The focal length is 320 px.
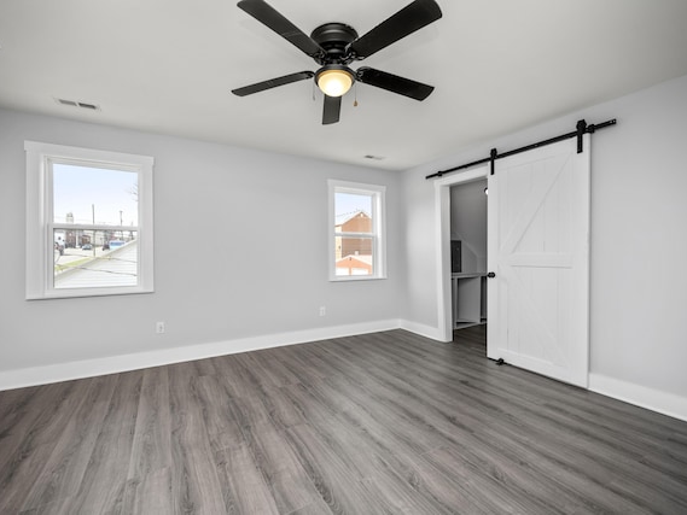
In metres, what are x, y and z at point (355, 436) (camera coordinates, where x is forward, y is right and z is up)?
(2.26, 0.08, -1.25)

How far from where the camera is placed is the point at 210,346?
391cm

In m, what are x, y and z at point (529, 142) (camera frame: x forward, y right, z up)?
(3.58, 2.02, 1.25)

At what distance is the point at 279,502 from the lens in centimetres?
164

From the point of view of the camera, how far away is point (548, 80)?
259 cm

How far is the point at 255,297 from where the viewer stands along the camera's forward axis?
422 cm

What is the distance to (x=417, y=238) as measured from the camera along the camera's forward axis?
5136 millimetres

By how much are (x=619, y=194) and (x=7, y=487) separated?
4746 mm

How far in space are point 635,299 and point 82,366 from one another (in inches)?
205

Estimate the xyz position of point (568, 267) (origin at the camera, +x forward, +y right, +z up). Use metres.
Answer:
(3.21, 2.17, -0.09)

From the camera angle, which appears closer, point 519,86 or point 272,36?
point 272,36

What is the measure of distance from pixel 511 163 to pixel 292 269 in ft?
9.81

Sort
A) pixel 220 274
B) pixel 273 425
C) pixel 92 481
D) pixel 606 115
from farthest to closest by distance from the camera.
pixel 220 274 → pixel 606 115 → pixel 273 425 → pixel 92 481

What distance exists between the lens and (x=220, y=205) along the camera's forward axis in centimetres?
398

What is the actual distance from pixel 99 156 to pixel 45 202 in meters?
0.68

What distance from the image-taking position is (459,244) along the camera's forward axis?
5.98 m

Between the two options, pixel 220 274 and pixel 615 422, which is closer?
pixel 615 422

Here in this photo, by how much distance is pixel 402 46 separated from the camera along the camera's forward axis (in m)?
2.13

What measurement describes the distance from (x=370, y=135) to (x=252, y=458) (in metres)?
3.30

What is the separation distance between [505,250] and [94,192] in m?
4.59

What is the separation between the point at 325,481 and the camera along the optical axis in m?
1.80

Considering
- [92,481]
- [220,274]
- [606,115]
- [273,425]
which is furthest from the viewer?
[220,274]

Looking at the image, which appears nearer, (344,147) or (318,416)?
(318,416)
